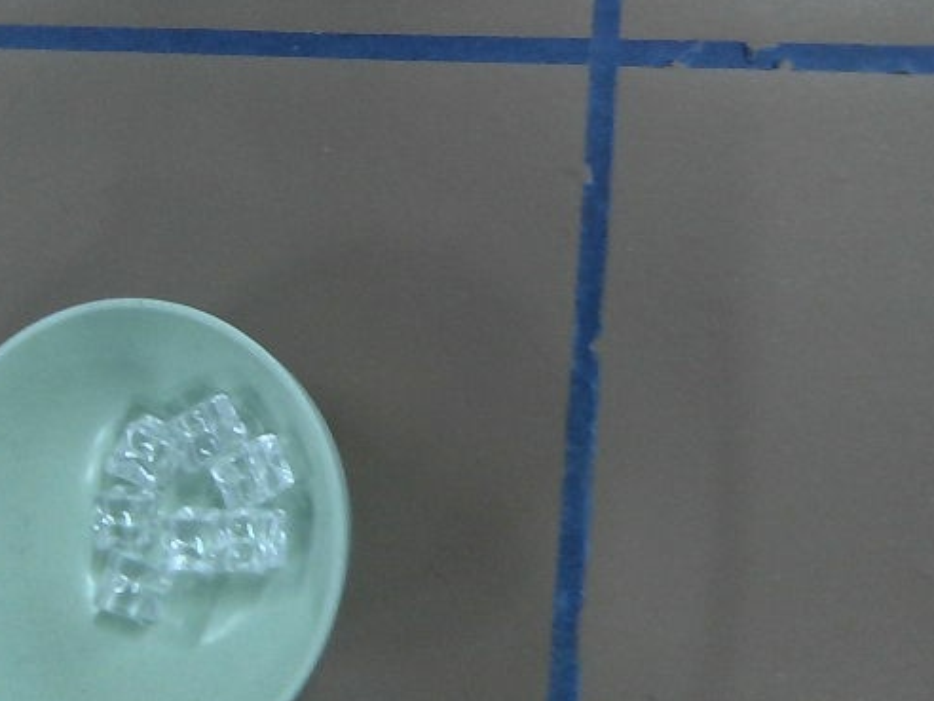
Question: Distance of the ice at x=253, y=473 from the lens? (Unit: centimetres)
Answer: Somewhere near 30.3 centimetres.

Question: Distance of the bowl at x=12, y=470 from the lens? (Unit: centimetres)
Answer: Somewhere near 28.8 centimetres.

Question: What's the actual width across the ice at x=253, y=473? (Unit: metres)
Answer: I'd put it at 0.025 metres.

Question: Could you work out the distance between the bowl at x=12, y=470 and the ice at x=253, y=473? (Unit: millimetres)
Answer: 77 millimetres

